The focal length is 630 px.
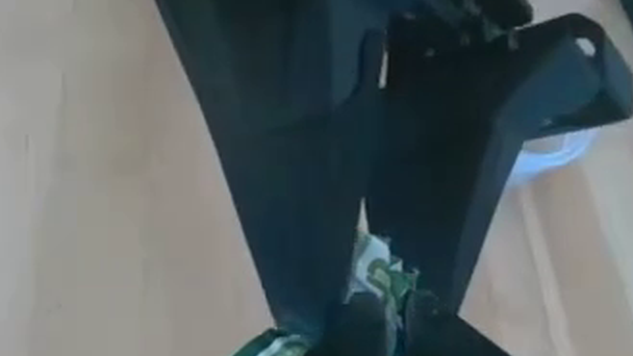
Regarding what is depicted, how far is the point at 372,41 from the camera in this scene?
0.371 feet

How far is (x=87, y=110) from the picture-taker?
34.6 cm

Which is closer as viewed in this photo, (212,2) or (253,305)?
(212,2)

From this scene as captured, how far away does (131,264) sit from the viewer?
0.302 m

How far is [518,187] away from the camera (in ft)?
1.298

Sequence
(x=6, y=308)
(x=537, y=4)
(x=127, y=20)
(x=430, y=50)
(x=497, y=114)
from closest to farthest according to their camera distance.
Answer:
(x=497, y=114) < (x=430, y=50) < (x=6, y=308) < (x=127, y=20) < (x=537, y=4)

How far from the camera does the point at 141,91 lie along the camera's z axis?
36.2cm

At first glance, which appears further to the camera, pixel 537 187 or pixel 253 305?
pixel 537 187

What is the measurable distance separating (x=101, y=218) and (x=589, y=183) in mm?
309

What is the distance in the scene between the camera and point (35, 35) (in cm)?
36.5

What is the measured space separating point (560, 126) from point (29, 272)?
23.9 cm

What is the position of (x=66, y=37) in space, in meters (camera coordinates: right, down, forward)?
(-0.145, -0.081, 0.370)

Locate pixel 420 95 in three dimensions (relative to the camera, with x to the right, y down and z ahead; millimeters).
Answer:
(27, -21, 164)

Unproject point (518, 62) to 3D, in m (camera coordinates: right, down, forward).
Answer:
(0.048, -0.027, 0.150)

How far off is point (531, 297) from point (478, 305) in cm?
3.6

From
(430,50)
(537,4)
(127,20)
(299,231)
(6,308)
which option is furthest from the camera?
(537,4)

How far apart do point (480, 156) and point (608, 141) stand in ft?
1.143

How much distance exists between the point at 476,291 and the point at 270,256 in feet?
0.845

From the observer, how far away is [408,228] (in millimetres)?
148

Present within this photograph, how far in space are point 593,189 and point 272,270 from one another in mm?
360

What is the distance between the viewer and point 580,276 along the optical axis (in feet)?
1.212

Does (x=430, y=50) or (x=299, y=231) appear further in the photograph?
(x=430, y=50)

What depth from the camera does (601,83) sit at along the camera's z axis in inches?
6.09
